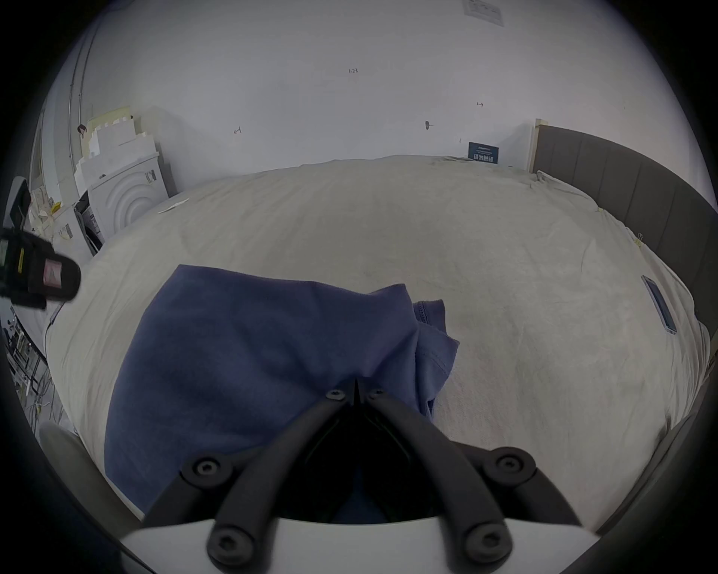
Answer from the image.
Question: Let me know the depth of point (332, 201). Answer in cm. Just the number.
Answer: 37.0

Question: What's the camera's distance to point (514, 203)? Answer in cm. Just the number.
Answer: 36.4

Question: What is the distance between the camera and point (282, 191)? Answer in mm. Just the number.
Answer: 466

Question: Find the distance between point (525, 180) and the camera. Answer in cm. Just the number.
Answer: 54.7

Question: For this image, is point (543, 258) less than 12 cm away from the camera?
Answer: no

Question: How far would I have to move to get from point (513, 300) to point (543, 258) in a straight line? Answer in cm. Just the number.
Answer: 12.7

